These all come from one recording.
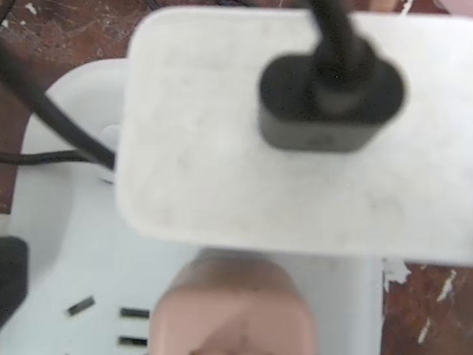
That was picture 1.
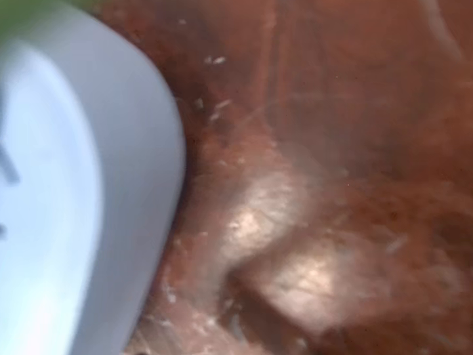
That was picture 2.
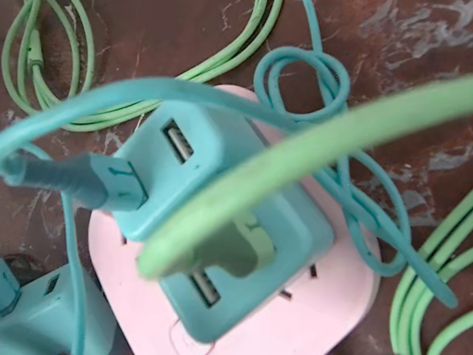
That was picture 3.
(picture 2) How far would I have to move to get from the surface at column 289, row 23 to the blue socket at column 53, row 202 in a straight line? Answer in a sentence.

My estimate is 2 inches.

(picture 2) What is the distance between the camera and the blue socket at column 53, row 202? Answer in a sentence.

That's 3 inches.

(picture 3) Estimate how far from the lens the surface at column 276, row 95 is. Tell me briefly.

6 inches from the camera.

